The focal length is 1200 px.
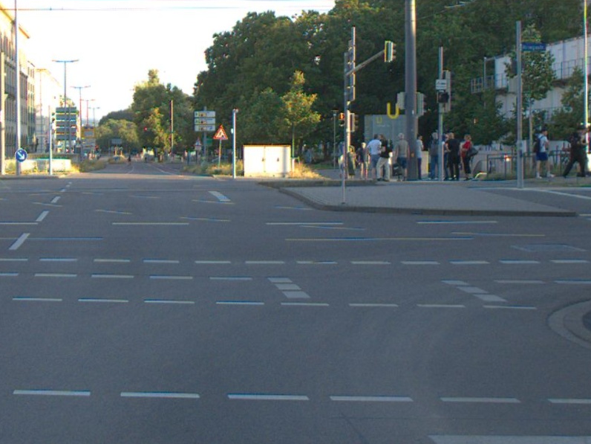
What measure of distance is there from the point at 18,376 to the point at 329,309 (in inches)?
174

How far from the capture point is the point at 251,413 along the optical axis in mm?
7325

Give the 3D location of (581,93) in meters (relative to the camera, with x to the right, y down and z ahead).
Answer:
(16.83, -7.31, 73.30)

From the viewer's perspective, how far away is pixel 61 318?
35.7 feet

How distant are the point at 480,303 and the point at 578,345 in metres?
2.37

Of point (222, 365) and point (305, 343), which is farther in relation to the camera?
point (305, 343)

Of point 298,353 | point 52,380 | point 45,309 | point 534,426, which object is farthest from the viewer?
point 45,309

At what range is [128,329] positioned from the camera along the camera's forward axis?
10360 mm

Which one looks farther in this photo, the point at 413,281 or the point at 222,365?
the point at 413,281

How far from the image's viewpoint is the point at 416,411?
25.0ft

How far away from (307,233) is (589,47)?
63916 mm

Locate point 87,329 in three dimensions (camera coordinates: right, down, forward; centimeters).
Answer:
(-179, 89, 1030)

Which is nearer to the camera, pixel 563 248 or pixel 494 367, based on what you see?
pixel 494 367

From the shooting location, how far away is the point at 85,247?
1776 cm

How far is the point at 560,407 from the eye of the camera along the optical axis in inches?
309

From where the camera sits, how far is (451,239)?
19678 mm

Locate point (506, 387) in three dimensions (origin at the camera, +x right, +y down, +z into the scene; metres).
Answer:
(1.42, 1.06, 8.43)

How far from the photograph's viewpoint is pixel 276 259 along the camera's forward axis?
16578 mm

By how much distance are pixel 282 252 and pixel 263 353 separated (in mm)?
8254

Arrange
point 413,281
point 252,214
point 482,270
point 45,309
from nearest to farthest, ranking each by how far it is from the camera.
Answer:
point 45,309
point 413,281
point 482,270
point 252,214

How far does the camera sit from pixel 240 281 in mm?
14141

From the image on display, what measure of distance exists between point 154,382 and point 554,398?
263 cm

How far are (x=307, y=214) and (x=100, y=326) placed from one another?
14696mm
